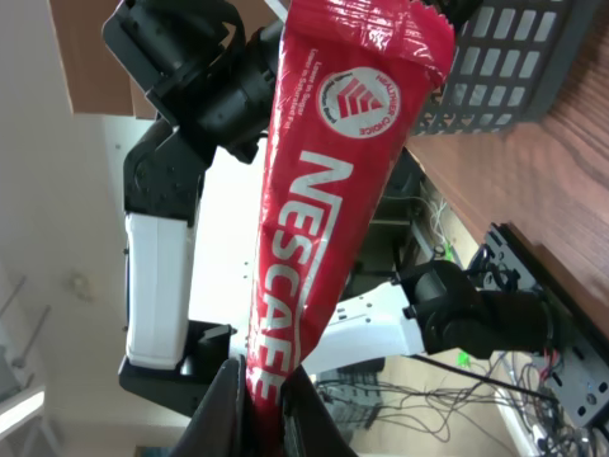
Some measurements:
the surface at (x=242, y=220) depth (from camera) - 9.0 feet
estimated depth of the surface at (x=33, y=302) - 9.5 feet
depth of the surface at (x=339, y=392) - 9.3 feet
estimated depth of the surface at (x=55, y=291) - 9.4 feet
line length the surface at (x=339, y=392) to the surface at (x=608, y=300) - 8.6 feet
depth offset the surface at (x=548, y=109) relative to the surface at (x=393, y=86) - 1.4 feet
